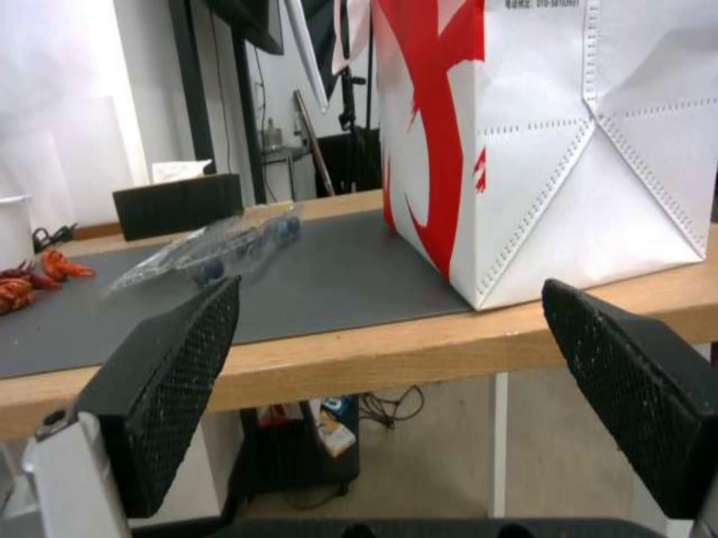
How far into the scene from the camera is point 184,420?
85 millimetres

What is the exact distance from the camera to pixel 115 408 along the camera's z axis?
0.221ft

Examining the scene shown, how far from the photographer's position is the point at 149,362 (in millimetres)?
78

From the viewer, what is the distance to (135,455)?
6.8 centimetres

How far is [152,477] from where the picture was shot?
73 millimetres

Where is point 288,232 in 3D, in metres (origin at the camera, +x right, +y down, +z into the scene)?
(-0.100, -0.044, 0.514)

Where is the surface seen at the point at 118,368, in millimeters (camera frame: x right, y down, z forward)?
(-51, 15, 77)

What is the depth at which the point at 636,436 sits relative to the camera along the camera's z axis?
81mm

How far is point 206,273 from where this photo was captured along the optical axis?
1.316ft

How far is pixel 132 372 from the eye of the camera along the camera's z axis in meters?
0.076

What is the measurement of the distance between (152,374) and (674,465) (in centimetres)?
10.6

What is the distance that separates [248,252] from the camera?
17.80 inches

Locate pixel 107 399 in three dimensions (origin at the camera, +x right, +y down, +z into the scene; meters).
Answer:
(-0.048, 0.018, 0.069)
